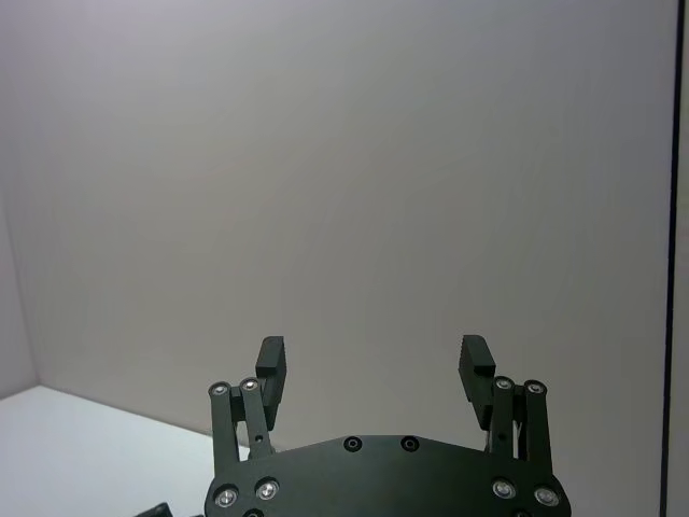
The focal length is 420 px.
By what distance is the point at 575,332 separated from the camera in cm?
35.7

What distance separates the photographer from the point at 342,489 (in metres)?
0.106

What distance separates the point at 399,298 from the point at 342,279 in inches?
2.61

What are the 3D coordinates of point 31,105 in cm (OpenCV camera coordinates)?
(-49.9, -24.4, 66.4)

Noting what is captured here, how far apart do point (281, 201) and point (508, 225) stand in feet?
0.790

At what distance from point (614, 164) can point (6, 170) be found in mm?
906

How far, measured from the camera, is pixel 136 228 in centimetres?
60.0

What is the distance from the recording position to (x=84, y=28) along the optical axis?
573 mm

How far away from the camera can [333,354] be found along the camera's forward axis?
1.574 feet

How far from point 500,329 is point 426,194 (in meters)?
0.141

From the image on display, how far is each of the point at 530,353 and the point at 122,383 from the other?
632 mm

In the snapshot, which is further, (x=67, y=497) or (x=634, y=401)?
(x=67, y=497)

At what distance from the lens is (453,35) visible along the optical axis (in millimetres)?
358

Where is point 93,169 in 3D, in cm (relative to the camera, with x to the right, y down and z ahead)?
(-37.5, -13.2, 62.1)

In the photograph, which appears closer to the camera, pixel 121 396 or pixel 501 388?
pixel 501 388

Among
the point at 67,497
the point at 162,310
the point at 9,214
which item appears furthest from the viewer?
the point at 9,214

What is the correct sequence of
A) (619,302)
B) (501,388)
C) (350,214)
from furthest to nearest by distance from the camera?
(350,214), (619,302), (501,388)

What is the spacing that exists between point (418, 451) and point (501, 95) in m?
0.321

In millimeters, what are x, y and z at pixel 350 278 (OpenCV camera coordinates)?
(4, 21, 450)

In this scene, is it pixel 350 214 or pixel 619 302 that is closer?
pixel 619 302

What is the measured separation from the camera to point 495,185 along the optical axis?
36.5 cm

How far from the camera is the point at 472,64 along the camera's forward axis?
0.356 metres

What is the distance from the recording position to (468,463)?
11.0cm
